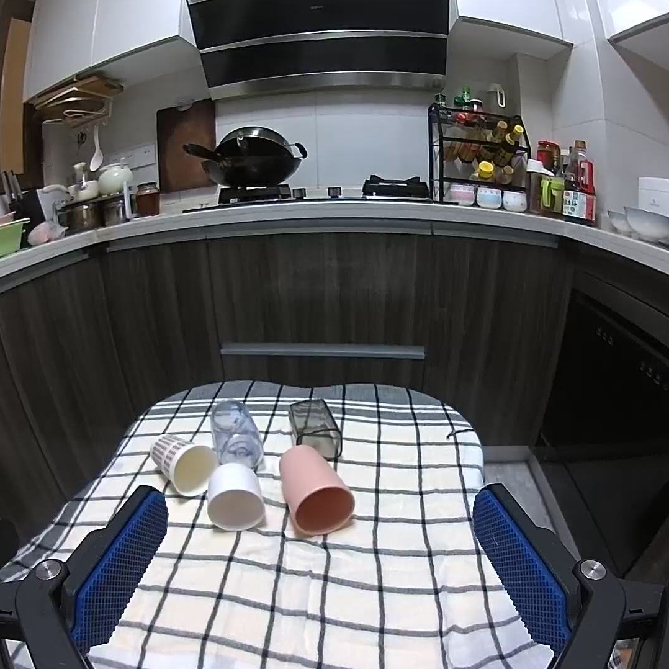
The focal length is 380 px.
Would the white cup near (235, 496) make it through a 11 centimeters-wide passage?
yes
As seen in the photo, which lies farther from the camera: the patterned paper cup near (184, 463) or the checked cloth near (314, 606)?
the patterned paper cup
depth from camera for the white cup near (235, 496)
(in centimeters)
41.0 centimeters
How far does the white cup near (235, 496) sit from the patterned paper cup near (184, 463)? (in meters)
0.100 meters
